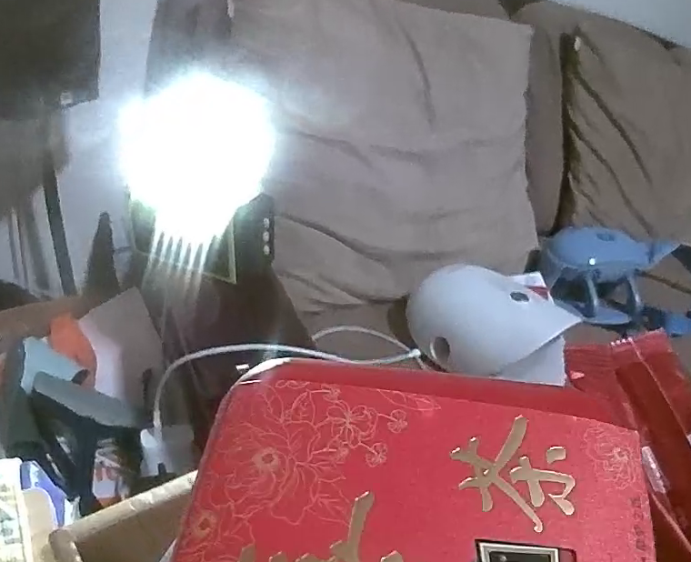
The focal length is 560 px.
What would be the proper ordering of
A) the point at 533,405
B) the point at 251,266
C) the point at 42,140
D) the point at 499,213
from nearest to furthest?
the point at 533,405, the point at 251,266, the point at 42,140, the point at 499,213

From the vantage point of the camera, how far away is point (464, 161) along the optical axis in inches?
34.23

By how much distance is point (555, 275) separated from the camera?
33.22 inches

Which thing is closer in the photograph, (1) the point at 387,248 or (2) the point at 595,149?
(1) the point at 387,248

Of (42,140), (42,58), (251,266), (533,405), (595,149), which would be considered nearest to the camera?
(533,405)

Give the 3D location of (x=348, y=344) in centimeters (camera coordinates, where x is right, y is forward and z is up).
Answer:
(0.4, 71.6, -8.0)

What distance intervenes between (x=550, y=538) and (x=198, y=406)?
37.9cm

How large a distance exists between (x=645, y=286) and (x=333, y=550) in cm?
98.5

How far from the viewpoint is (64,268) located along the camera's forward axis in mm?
903

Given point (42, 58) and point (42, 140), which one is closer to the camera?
point (42, 58)

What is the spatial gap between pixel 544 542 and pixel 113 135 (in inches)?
40.89

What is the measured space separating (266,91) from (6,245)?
0.588 m

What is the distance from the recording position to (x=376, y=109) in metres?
0.802

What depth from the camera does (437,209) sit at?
83.8 centimetres

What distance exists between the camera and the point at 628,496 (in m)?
0.077

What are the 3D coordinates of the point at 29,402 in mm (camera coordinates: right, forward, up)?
(-355, 544, -118)

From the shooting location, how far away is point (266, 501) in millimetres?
78

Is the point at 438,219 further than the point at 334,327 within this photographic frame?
Yes

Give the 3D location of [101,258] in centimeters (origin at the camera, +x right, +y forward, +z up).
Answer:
(-45.2, 97.4, 5.6)

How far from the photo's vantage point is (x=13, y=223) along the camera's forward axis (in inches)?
36.39

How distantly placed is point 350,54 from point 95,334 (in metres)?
0.527

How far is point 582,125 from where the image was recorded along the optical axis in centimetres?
104.3

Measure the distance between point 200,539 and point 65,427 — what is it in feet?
1.798
